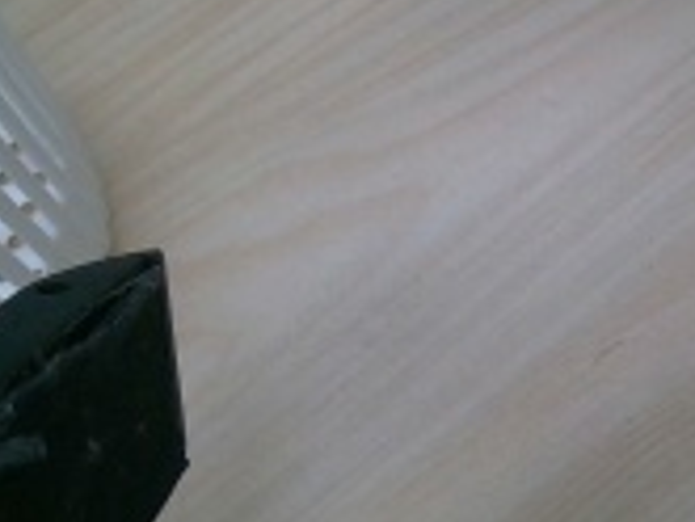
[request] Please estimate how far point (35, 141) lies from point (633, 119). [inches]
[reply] 5.3 in
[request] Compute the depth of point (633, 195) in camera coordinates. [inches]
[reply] 8.4 in
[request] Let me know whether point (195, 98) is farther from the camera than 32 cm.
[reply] no
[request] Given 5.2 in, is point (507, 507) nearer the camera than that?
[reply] no
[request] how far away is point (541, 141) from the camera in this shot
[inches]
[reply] 8.8 in
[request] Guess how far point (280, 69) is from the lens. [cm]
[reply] 24.7 cm
